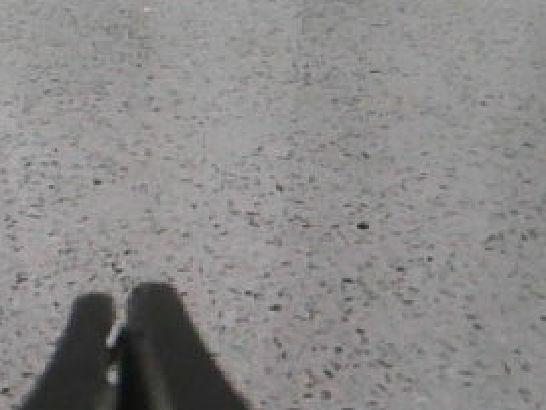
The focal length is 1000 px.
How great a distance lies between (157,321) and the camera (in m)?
0.10

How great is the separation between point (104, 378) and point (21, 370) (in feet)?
0.45

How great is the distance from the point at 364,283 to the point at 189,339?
0.16 meters

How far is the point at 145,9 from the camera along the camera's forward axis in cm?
39.1

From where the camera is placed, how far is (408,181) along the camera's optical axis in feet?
0.98

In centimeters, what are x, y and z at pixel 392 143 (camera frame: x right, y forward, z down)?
(3.7, 31.9, -1.9)

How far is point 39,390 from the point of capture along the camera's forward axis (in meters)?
0.09

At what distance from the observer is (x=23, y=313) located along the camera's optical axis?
0.23m

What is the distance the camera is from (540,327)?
0.25m

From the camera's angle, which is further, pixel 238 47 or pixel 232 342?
pixel 238 47

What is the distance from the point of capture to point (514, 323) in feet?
0.83

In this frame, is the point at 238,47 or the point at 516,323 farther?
the point at 238,47

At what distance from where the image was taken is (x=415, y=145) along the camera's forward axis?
1.045 feet

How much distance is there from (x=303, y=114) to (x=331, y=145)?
20mm

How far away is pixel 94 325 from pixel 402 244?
0.586 ft

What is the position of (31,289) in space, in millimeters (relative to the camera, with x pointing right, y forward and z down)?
(-59, 243, 21)

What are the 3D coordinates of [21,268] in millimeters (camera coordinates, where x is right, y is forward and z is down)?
(-63, 249, 17)

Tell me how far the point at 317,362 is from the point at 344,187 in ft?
0.24

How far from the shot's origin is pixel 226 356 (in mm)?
232

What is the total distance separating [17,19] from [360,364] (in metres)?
0.21

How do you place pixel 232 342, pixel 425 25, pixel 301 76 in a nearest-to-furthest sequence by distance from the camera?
pixel 232 342, pixel 301 76, pixel 425 25

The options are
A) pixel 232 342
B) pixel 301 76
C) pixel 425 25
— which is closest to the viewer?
pixel 232 342
